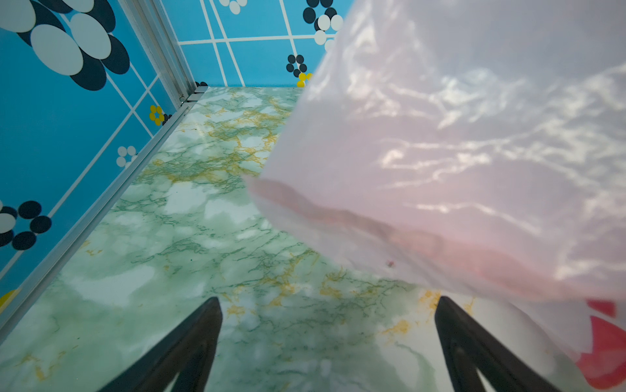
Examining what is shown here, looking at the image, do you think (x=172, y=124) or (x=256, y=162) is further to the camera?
(x=172, y=124)

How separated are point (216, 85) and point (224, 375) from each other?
0.438m

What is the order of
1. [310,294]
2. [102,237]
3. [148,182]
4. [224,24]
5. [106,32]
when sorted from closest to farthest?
[310,294] < [102,237] < [148,182] < [106,32] < [224,24]

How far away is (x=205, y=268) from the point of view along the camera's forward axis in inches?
7.23

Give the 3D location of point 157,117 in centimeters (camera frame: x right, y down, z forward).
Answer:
(-29.3, -10.6, 38.0)

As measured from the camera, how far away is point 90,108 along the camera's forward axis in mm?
279

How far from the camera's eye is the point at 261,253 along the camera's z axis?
19.2 cm

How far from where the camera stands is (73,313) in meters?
0.163

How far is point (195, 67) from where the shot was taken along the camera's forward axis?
1.338 ft

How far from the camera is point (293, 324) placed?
15.8 centimetres

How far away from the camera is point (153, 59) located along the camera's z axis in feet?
1.208

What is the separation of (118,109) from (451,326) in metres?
0.441

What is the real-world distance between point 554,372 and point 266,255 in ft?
0.683

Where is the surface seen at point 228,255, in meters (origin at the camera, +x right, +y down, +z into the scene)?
(-0.086, 0.059, 0.191)

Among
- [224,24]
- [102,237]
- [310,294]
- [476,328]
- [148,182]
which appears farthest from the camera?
[224,24]

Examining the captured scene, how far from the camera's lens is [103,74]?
294 mm

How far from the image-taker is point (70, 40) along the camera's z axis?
257mm

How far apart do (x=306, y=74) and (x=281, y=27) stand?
0.079 metres

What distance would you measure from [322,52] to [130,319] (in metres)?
0.406

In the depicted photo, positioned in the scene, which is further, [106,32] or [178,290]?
[106,32]

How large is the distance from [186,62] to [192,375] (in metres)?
0.470

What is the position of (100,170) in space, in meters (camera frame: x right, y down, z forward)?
(-0.300, -0.015, 0.292)

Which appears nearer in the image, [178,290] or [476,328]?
[476,328]
